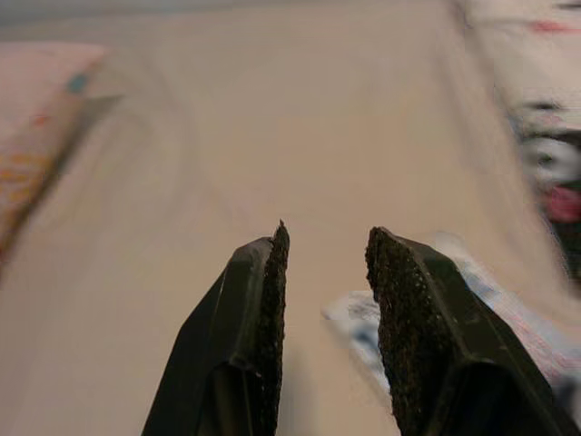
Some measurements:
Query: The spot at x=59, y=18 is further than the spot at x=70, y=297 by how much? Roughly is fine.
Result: about 50 cm
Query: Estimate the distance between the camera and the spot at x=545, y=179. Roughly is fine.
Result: about 42 cm
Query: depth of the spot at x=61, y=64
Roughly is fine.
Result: about 49 cm
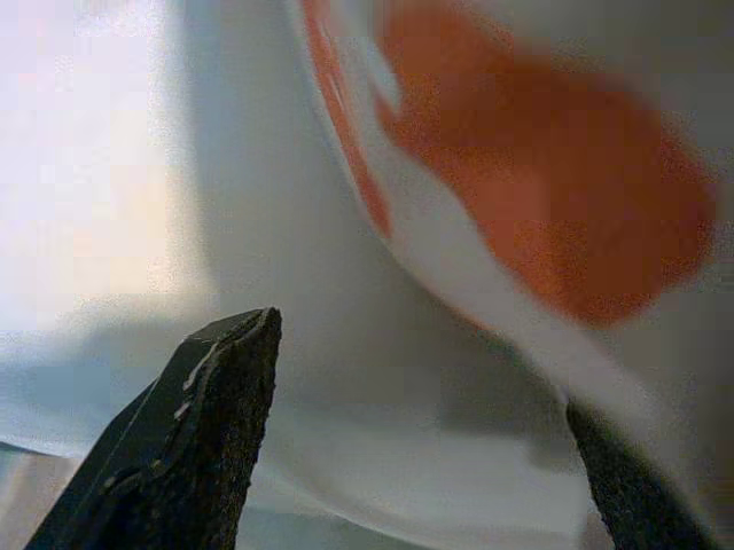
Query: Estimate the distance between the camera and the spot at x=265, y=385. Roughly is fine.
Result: about 10 cm
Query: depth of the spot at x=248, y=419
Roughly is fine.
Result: about 9 cm
